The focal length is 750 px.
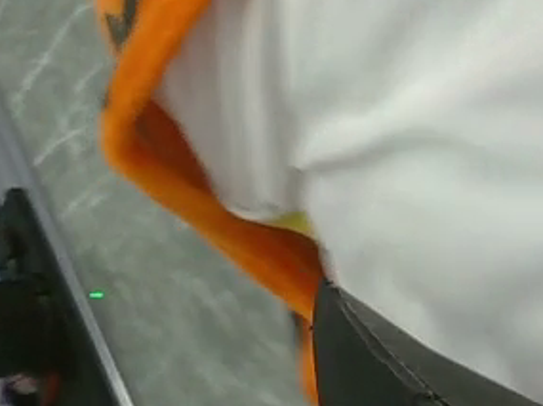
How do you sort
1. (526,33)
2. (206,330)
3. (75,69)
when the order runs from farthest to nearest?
(75,69) > (206,330) > (526,33)

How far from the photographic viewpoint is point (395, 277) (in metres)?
0.189

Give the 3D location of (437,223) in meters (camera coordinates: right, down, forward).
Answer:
(0.036, 0.005, 0.172)

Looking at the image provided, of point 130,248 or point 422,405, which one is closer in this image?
point 422,405

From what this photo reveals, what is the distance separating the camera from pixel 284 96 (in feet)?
0.621

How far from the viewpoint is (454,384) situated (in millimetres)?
97

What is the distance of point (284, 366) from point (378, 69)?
18.6cm

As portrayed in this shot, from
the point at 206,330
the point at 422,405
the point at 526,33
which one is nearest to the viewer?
the point at 422,405

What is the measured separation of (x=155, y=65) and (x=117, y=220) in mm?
248

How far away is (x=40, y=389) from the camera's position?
487mm

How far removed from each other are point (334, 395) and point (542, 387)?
0.051m

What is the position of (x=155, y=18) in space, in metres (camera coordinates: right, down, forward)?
(-0.029, -0.047, 0.187)

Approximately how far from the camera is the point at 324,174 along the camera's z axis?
0.197m

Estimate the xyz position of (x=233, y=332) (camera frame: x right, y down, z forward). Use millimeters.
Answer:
(-18, 61, 353)

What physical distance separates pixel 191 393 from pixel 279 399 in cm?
6.6

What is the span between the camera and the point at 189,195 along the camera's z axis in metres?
0.230

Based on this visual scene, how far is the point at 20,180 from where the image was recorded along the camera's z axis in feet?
1.693

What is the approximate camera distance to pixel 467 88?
16.0 cm

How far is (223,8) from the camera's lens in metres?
0.184

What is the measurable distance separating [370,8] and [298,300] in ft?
0.391

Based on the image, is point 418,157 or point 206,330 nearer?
point 418,157

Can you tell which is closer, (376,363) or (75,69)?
(376,363)
